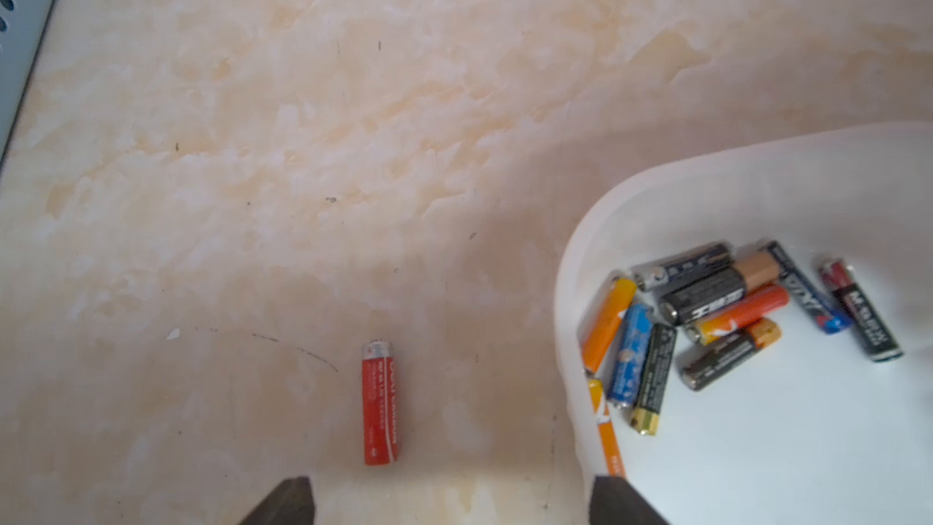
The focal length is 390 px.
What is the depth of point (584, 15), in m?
0.225
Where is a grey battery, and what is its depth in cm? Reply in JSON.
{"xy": [683, 269], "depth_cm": 17.3}
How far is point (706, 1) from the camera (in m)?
0.222
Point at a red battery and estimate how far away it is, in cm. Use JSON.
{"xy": [380, 391], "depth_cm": 16.6}
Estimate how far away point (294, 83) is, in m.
0.227
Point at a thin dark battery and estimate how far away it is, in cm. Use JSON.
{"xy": [752, 338], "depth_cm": 16.4}
